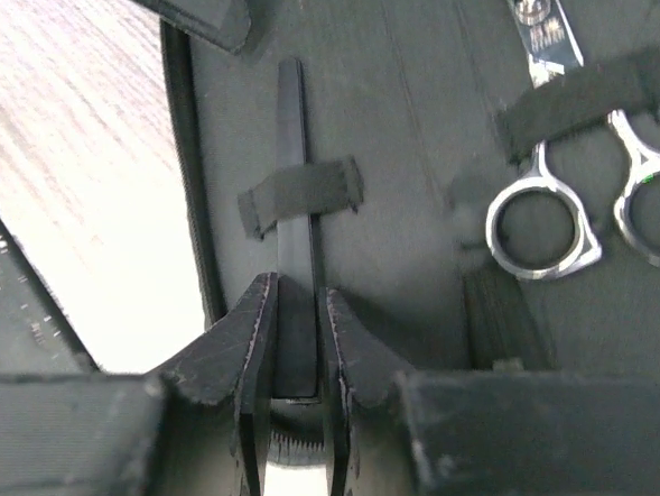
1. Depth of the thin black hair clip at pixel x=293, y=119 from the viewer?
167 mm.
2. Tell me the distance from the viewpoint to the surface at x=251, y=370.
84 mm.
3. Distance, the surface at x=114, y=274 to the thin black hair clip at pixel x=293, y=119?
103 mm.
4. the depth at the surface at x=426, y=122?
152 mm.
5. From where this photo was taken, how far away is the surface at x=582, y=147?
131 mm.
